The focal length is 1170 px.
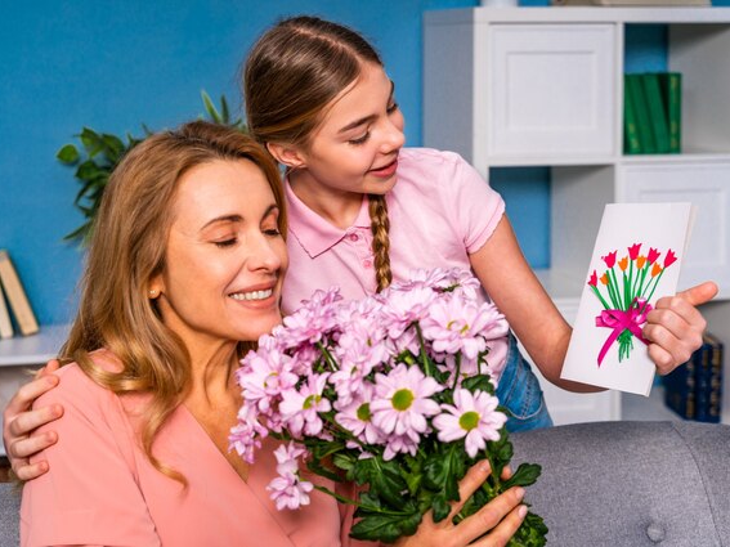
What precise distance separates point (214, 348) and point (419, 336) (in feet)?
1.86

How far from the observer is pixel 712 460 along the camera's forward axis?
197cm

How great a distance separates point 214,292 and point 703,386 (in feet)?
8.40

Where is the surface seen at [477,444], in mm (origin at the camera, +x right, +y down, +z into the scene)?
(118, 180, 1231)

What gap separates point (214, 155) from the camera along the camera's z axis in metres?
1.76

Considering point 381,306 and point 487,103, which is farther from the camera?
point 487,103

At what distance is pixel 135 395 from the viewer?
5.53 feet

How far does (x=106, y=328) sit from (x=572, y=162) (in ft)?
7.16

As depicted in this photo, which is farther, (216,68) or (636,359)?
(216,68)

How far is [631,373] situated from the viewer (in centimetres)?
164

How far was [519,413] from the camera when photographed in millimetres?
2347

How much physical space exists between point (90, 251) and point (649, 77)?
2.47m

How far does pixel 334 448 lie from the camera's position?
131 centimetres

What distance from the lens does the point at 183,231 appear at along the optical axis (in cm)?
171

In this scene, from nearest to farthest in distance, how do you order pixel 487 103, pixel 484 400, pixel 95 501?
pixel 484 400, pixel 95 501, pixel 487 103

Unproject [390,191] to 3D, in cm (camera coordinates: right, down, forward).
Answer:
(5, -15, 217)

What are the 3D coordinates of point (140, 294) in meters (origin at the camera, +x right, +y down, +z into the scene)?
(-0.33, 0.03, 1.73)

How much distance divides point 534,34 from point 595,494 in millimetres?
1927

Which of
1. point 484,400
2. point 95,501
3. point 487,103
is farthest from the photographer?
point 487,103

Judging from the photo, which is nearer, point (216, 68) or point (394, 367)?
point (394, 367)

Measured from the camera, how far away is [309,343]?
1.33 m

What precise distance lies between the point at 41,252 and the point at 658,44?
2.22 meters

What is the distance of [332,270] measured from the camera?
2136mm
